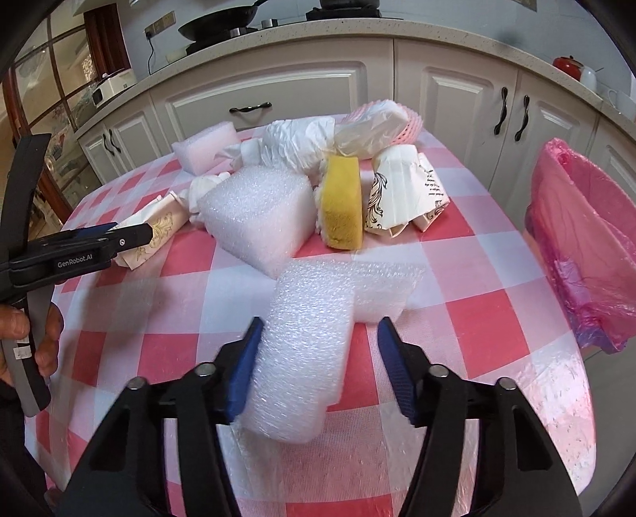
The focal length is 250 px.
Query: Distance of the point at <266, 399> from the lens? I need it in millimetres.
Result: Around 83mm
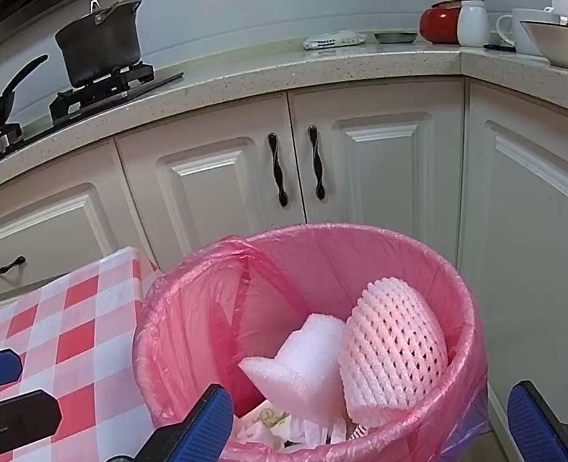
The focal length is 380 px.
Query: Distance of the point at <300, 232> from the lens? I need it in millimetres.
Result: Around 355mm
